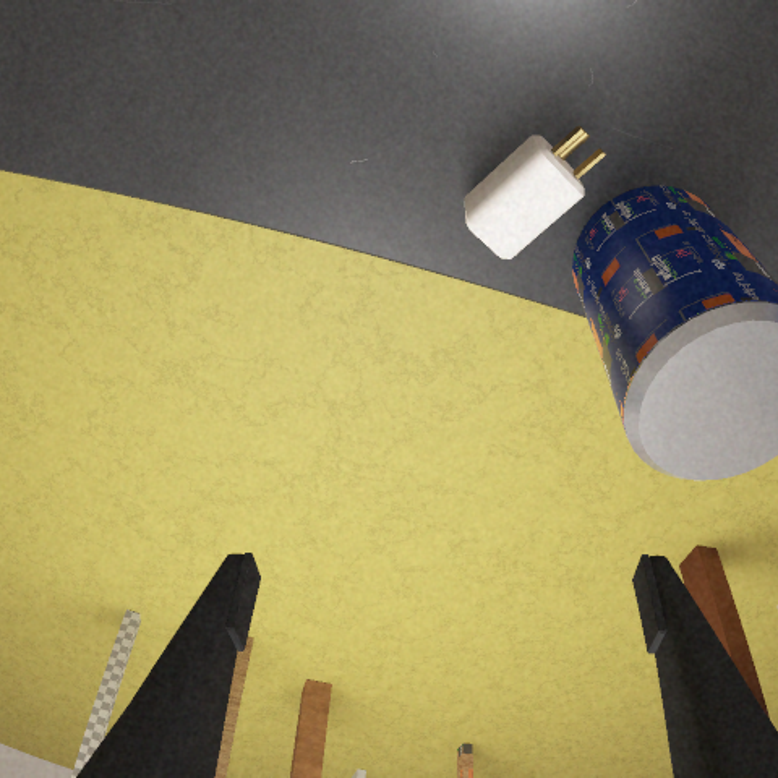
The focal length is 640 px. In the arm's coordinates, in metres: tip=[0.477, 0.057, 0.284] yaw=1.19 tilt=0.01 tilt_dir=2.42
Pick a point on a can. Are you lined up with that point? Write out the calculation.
Can: at (694, 336)
Where the gripper would land: (446, 210)
Gap right in the picture ~ 0.073 m
Gap up in the picture ~ 0.006 m (measured in the arm's xy plane; from this camera angle, the point appears below the landing spot)
Picture right, in the arm's axes = (cos(yaw), sin(yaw)) = (cos(1.19), sin(1.19)) = (0.372, 0.928)
Picture up, in the arm's axes = (-sin(yaw), cos(yaw)) = (-0.928, 0.372)
Move = gap right * picture right + gap up * picture up = 0.073 * (0.372, 0.928) + 0.006 * (-0.928, 0.372) = (0.022, 0.070) m
New position = tip + move = (0.477, 0.057) + (0.022, 0.070) = (0.499, 0.127) m
Length of the move = sqrt(0.022**2 + 0.070**2) = 0.073 m
Lined up (within 0.02 m)? 0.073 >= 0.02, so no
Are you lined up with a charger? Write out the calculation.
Charger: at (527, 193)
Where the gripper would land: (446, 210)
Gap right in the picture ~ 0.031 m
Gap up in the picture ~ 0.020 m
Picture right, in the arm's axes = (cos(yaw), sin(yaw)) = (cos(1.19), sin(1.19)) = (0.372, 0.928)
Picture up, in the arm's axes = (-sin(yaw), cos(yaw)) = (-0.928, 0.372)
Move = gap right * picture right + gap up * picture up = 0.031 * (0.372, 0.928) + 0.020 * (-0.928, 0.372) = (-0.007, 0.036) m
New position = tip + move = (0.477, 0.057) + (-0.007, 0.036) = (0.470, 0.093) m
Length of the move = sqrt((-0.007)**2 + 0.036**2) = 0.037 m
Lined up (within 0.02 m)? 0.037 >= 0.02, so no
